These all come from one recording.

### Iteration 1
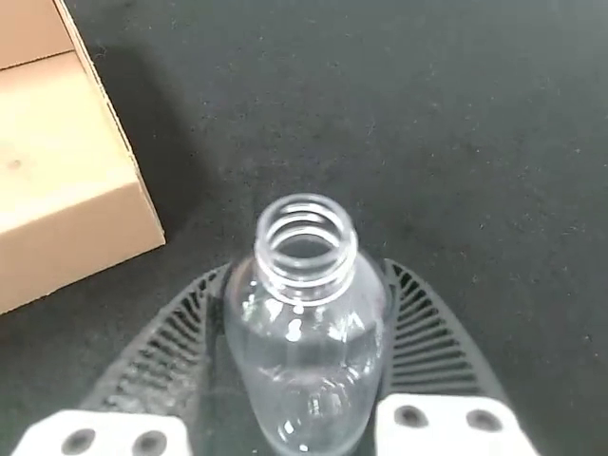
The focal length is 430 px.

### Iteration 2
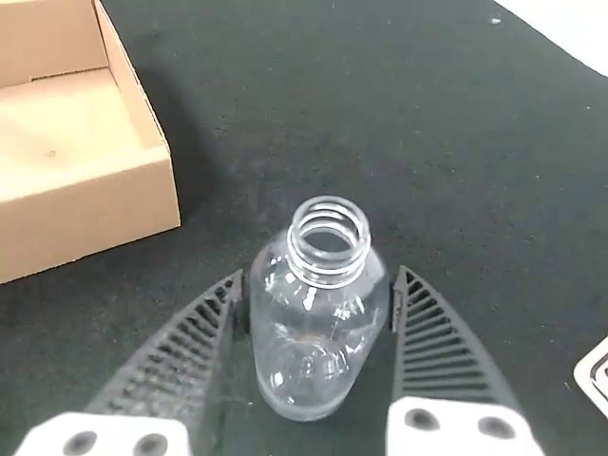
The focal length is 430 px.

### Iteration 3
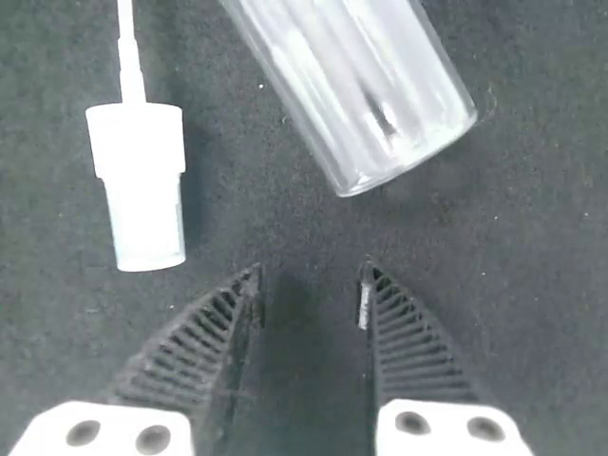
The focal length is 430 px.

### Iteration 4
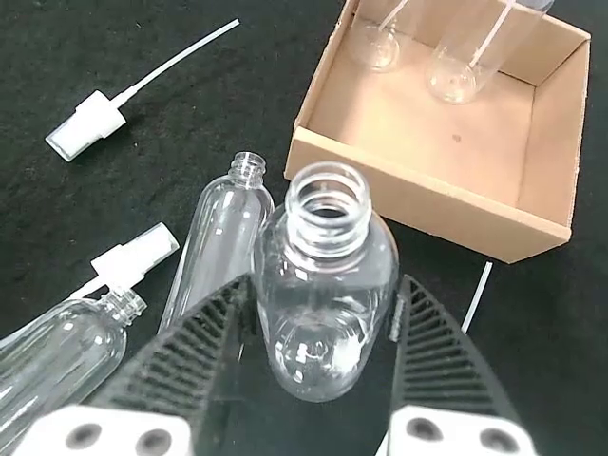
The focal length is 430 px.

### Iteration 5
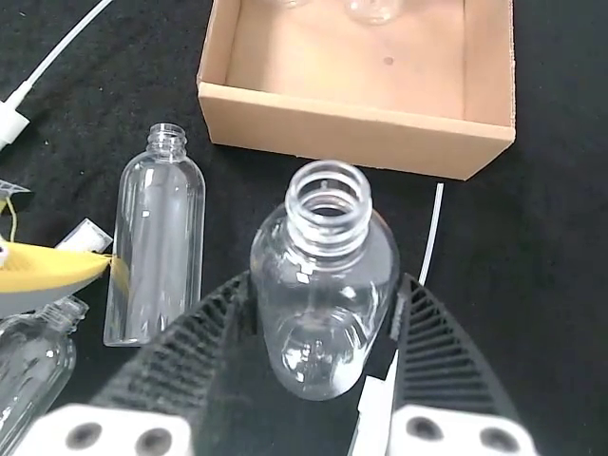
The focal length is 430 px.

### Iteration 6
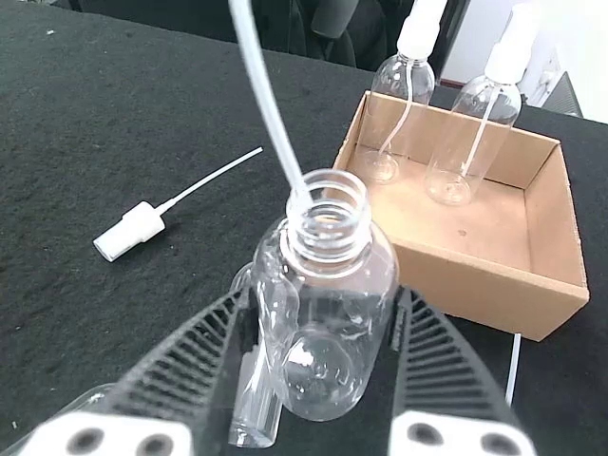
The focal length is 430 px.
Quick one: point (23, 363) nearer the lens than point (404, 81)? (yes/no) Yes
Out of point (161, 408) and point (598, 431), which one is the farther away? Point (598, 431)
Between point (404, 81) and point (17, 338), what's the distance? 29 cm
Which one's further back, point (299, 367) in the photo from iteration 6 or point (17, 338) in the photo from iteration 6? Point (17, 338) in the photo from iteration 6
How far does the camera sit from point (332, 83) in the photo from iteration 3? 13 cm
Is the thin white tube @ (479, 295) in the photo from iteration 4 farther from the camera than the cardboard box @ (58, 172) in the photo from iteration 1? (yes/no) Yes
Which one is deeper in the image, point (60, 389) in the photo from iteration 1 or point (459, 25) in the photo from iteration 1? Point (459, 25) in the photo from iteration 1
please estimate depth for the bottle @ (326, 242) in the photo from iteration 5 11 cm
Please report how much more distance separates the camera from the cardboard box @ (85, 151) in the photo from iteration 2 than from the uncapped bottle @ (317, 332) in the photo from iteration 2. 12 cm
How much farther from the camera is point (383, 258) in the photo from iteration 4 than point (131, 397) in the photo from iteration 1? 3 cm
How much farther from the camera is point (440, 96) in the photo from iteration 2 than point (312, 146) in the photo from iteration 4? 10 cm
